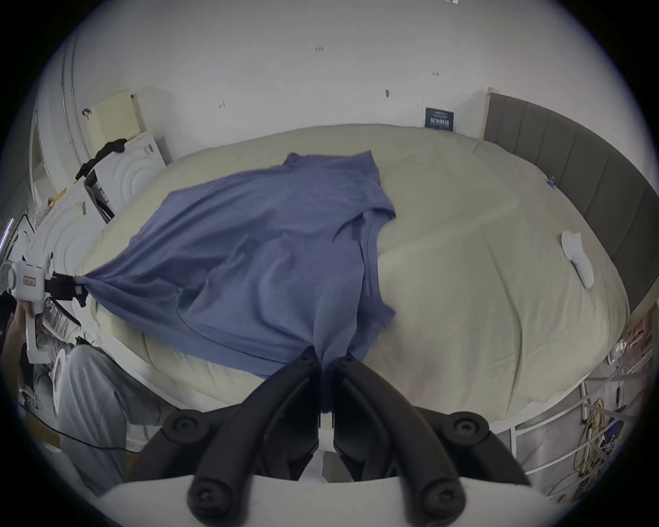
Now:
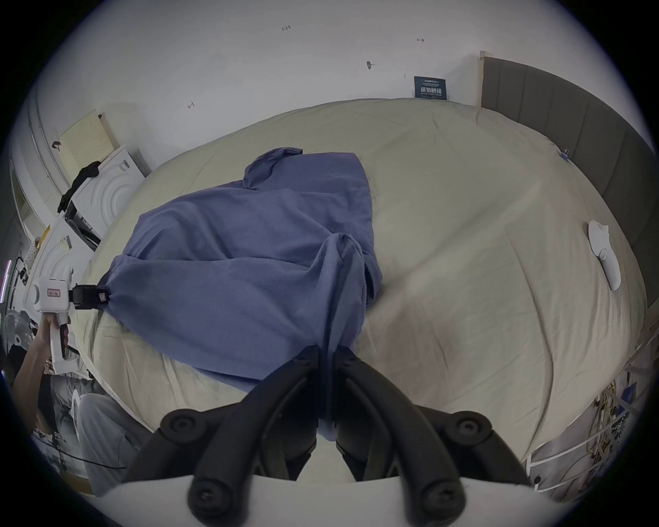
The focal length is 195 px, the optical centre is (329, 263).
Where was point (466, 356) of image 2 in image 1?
[444, 300]
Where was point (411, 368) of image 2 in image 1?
[402, 302]
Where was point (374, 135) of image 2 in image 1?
[384, 155]
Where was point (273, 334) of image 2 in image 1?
[302, 272]
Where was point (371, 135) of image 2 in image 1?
[382, 155]
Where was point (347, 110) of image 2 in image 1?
[363, 132]
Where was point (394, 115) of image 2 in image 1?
[403, 141]
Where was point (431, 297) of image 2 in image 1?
[417, 260]
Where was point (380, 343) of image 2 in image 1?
[379, 284]
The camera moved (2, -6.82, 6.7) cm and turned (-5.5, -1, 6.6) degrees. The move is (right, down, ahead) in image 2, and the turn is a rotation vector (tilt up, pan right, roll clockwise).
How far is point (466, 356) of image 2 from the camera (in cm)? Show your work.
In image 1: (444, 300)
Lens distortion: too large to triangulate
Depth by eye ≈ 12.2 cm
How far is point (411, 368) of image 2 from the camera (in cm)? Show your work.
In image 1: (402, 302)
Lens distortion: too large to triangulate
Depth by eye ≈ 12.9 cm
